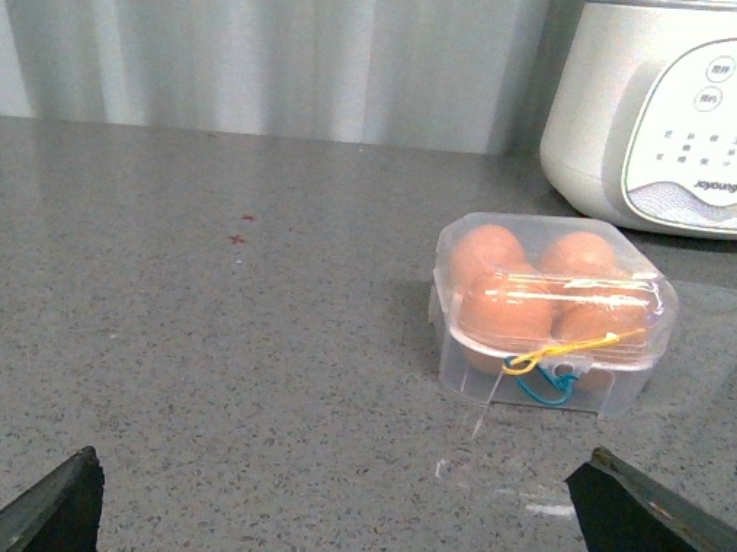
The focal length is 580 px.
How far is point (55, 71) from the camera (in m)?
0.724
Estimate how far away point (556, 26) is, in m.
0.644
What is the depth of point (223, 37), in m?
0.686
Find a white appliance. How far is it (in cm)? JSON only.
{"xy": [644, 145], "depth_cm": 43.0}
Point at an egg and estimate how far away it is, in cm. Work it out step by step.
Position in the image: (490, 250)
Opposite edges: (449, 269), (515, 238)
Span in pixels = √((515 - 449)² + (269 - 238)²) = 73 px
Actual span ≈ 3.8 cm
Depth = focal length · actual span / span in pixels = 580 · 3.8 / 73 = 30.2 cm
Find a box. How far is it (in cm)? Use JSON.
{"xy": [554, 315], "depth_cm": 25.8}
